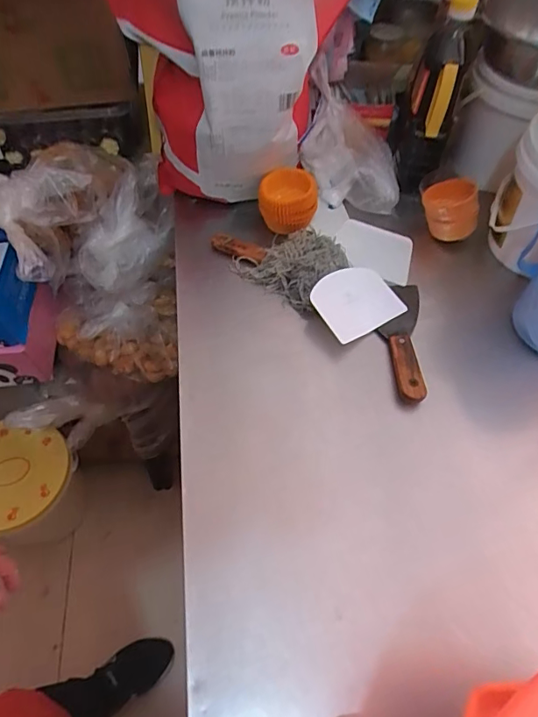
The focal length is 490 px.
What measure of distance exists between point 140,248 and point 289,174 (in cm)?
31.0

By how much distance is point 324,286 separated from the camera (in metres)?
0.663

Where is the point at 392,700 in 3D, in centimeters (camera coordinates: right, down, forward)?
(11.0, 30.5, 44.1)

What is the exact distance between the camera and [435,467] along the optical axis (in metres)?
0.576

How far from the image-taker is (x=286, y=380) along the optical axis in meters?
0.645

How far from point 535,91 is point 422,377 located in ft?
1.502

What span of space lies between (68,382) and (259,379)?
56.9 cm

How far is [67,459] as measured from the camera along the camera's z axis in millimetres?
1098

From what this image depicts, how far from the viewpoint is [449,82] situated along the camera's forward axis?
683 millimetres

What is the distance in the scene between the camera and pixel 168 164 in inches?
28.63

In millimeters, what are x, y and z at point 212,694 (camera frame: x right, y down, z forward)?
(-51, 303, 445)

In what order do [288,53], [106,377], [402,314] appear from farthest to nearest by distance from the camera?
1. [106,377]
2. [402,314]
3. [288,53]

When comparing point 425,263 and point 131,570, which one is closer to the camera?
point 425,263

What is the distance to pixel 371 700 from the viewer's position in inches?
17.45

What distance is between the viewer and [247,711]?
0.445 metres

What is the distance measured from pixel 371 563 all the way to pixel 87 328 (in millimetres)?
708

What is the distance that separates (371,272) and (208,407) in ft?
0.981

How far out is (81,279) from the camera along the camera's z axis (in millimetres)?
924

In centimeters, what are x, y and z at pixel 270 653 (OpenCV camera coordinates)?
(0.1, 27.8, 46.5)

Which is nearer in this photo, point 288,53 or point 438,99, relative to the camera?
point 288,53

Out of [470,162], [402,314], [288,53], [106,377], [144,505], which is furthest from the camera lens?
[144,505]

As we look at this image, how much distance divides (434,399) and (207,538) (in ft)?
1.061

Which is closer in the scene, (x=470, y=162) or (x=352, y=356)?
(x=352, y=356)
